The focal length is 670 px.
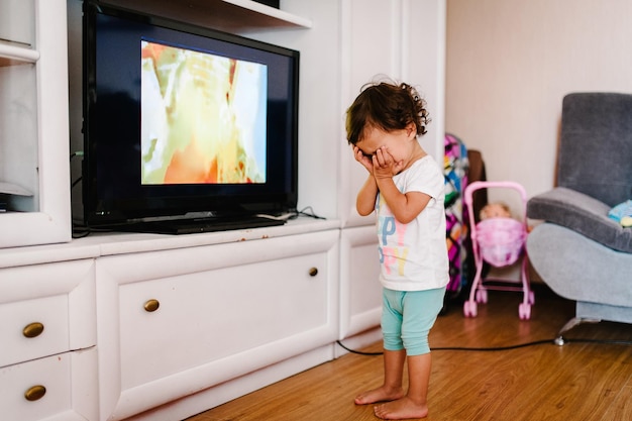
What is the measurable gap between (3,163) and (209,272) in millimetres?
599

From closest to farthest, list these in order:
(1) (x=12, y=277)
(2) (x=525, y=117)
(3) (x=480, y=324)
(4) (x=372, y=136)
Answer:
(1) (x=12, y=277) < (4) (x=372, y=136) < (3) (x=480, y=324) < (2) (x=525, y=117)

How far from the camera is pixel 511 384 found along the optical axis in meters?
2.15

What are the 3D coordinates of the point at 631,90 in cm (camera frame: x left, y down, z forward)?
(-159, -61, 338)

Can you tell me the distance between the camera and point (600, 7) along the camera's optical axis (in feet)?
11.3

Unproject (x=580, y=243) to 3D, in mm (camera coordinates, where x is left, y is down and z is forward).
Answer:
(-1010, 127, 2557)

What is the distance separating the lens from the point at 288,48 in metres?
2.37

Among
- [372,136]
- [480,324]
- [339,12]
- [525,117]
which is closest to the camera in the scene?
[372,136]

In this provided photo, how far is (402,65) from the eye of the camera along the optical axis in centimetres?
275

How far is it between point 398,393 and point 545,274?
3.18ft

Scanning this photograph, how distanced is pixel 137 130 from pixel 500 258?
1994 millimetres

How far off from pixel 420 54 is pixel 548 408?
1.56 meters

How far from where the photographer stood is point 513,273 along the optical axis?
3789 mm

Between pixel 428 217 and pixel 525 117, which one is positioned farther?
pixel 525 117

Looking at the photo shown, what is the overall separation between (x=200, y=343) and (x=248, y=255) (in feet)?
0.96

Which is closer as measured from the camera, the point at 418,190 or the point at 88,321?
the point at 88,321

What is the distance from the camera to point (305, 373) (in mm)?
2283

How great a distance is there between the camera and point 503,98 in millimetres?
3775

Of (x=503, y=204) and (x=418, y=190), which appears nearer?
(x=418, y=190)

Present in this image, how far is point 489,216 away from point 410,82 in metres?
0.97

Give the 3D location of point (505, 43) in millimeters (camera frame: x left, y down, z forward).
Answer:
(-1064, -937, 3756)

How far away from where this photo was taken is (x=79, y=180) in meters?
1.83

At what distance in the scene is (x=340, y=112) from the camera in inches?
95.0
